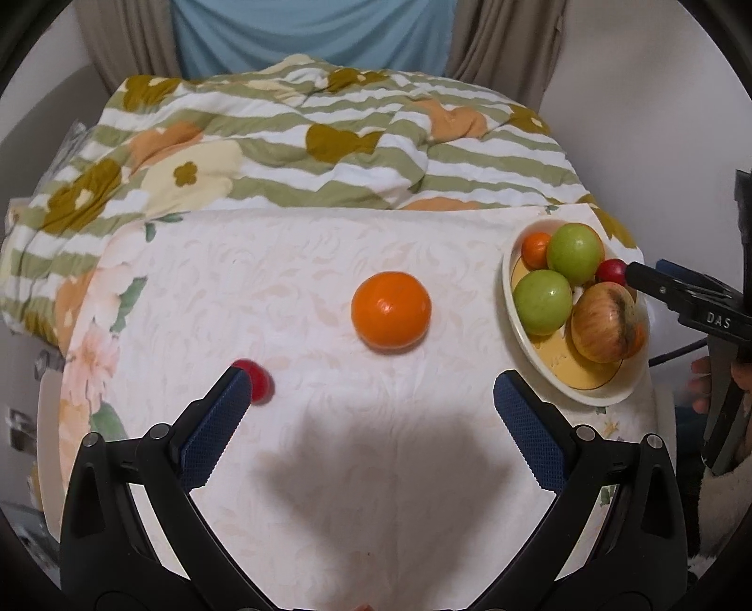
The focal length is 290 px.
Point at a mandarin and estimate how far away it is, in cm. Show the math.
Location: (390, 308)
Opposite edges: (351, 311), (431, 311)
Apparent size = 431 - 351 = 80 px
True size ≈ 5.6 cm
Depth = focal length · true size / apparent size = 290 · 5.6 / 80 = 20.3 cm
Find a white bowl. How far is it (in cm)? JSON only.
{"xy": [599, 397], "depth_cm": 17.4}
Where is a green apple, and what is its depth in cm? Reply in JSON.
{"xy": [541, 295], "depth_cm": 19.6}
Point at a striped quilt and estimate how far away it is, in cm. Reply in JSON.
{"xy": [304, 130], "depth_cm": 58.9}
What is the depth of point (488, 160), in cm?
66.3
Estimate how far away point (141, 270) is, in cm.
23.9
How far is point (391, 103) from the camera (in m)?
0.73
